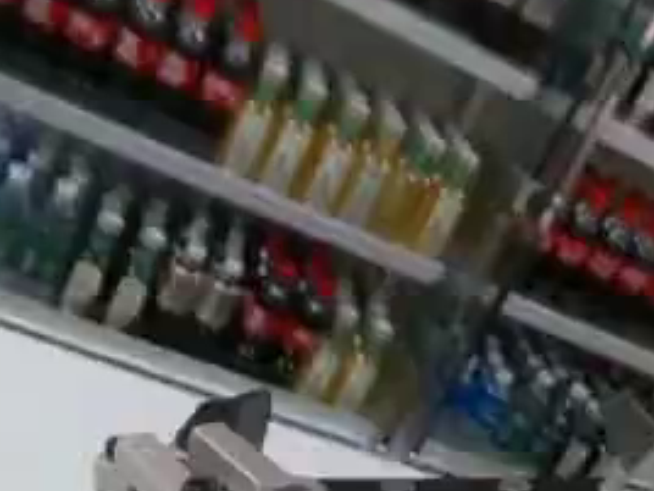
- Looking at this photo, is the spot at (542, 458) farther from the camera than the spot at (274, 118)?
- yes
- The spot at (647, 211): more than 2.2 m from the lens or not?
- no
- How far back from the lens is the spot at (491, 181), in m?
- ~1.37 m
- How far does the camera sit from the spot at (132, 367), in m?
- ~1.33 m
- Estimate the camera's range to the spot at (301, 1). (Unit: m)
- ~1.53 m
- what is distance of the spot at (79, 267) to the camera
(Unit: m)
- ~1.34 m
